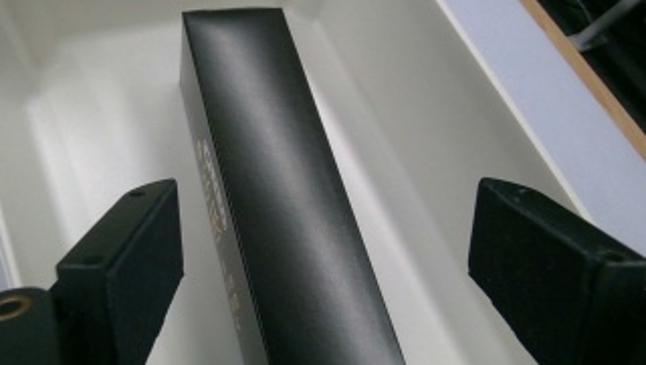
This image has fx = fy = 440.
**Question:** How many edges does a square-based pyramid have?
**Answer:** A square-based pyramid has eight edges.

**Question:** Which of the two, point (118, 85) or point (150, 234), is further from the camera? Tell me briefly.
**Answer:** It's point (118, 85).

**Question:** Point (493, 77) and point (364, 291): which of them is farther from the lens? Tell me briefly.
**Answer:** Farther: point (493, 77)

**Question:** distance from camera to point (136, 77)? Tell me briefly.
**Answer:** I'd estimate 9.1 inches.

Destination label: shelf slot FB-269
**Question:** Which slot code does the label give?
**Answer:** FB-269

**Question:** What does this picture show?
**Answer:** A long black box lies in a white tray, with two dark gripper fingers on either side of it.

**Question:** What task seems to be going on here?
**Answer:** A gripper seems to be getting ready to pick up the box, or has just let it go.

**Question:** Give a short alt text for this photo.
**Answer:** Long black box in a white tray

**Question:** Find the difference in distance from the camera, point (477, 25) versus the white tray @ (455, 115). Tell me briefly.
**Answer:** 5.2 inches.

